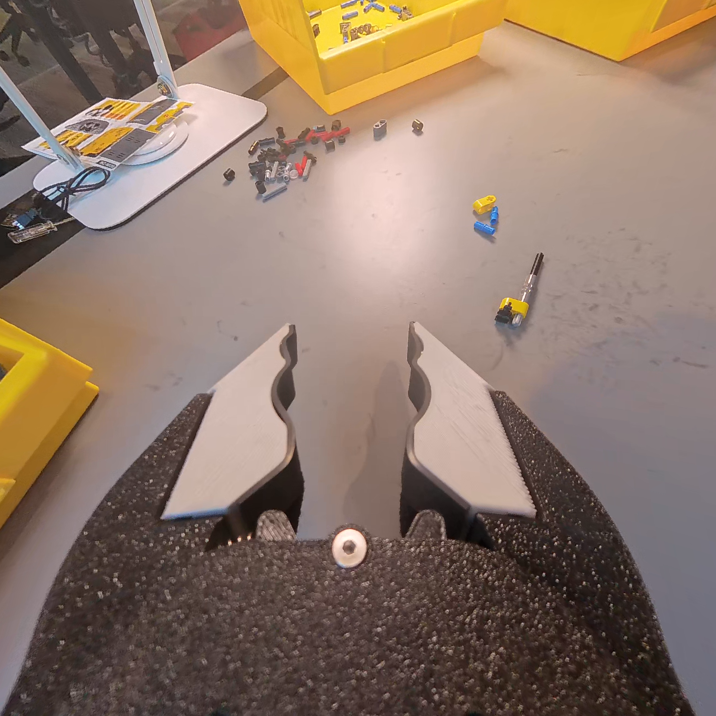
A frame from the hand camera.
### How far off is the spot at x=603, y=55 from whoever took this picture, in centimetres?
30 cm, roughly.

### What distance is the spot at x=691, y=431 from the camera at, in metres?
Its depth is about 0.15 m.

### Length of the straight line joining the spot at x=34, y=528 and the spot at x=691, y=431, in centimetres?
My estimate is 34 cm.

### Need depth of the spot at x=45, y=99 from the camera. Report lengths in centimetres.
I'd estimate 213 cm.

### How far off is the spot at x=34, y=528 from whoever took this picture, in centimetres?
Around 16 cm.

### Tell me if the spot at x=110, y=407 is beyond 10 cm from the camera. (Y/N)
Y

